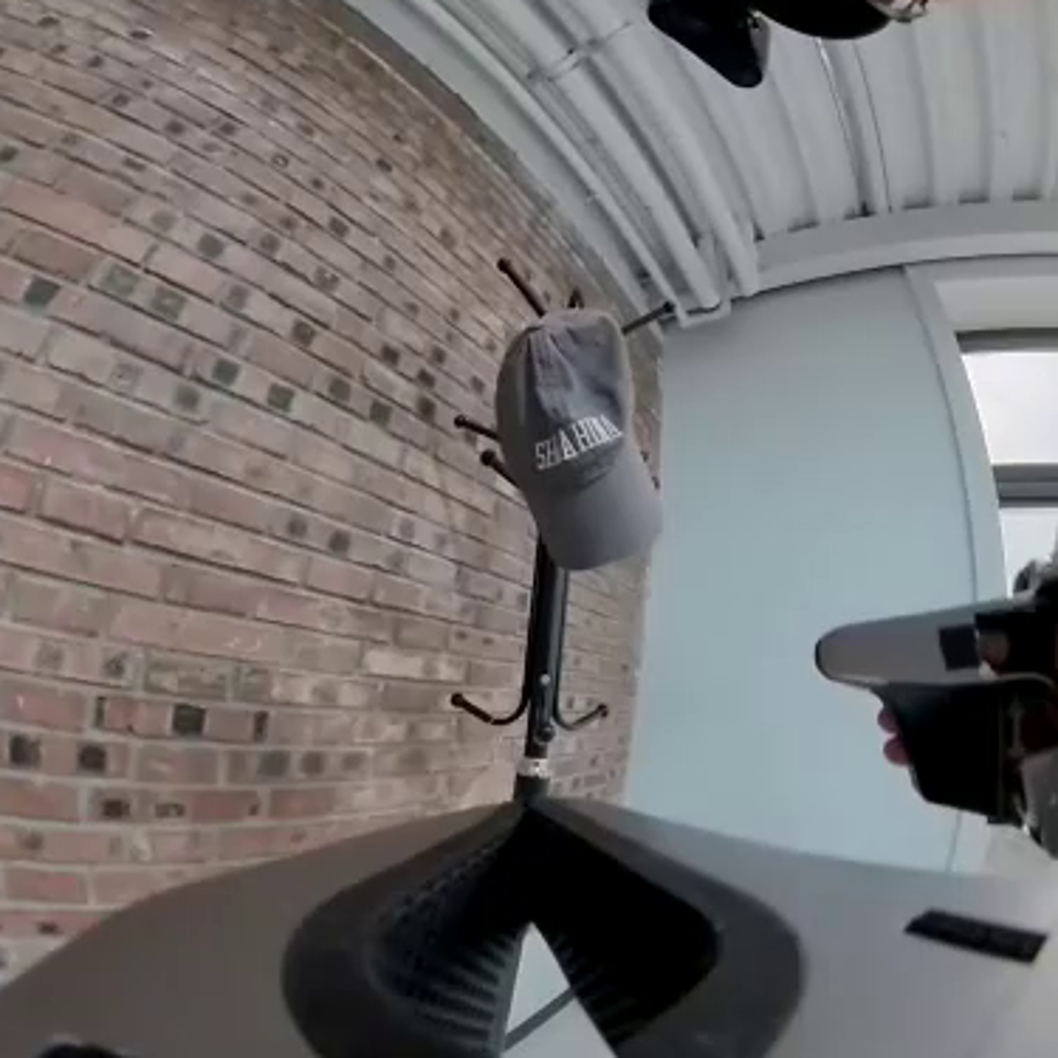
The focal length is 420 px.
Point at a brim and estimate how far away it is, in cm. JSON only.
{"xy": [613, 523], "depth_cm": 39.7}
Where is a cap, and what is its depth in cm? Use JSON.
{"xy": [574, 461], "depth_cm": 38.3}
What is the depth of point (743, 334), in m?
1.601
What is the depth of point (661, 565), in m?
1.605
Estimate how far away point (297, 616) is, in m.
0.601
